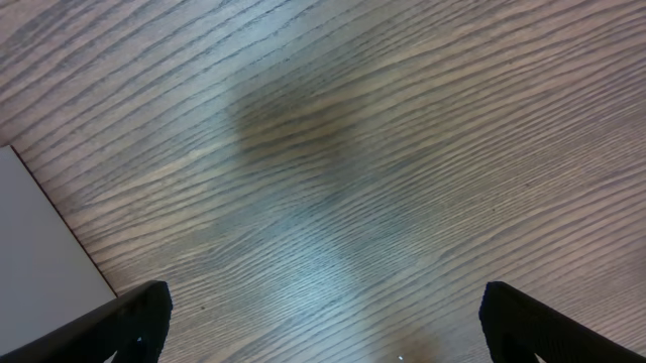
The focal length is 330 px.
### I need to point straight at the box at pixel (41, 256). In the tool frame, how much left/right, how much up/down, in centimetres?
Left 17.7 cm, down 5.9 cm

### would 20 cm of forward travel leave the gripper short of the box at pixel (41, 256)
Nope

